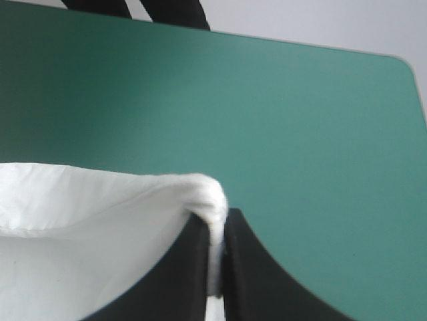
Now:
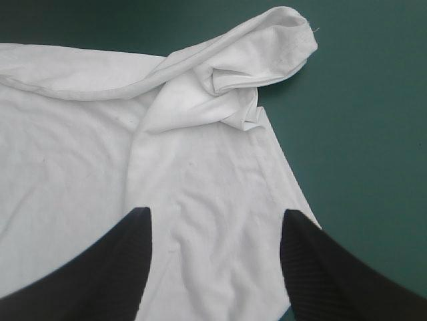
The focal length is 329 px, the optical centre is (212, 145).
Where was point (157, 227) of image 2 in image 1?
out of view
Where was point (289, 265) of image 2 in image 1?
on the gripper
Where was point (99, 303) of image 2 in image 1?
on the gripper
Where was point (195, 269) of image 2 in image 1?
out of view
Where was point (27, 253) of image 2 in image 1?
out of view
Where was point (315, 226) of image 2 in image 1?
on the gripper
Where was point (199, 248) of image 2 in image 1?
out of view
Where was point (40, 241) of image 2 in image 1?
out of view
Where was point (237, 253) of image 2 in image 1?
out of view
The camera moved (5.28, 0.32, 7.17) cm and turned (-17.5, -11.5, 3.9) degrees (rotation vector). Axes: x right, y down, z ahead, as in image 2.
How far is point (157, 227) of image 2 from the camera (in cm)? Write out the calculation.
In image 1: out of view, so can't triangulate
Depth ~ 34.2 cm
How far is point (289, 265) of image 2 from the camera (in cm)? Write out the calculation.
In image 1: it moves with the camera, so can't triangulate
Depth ~ 10.9 cm
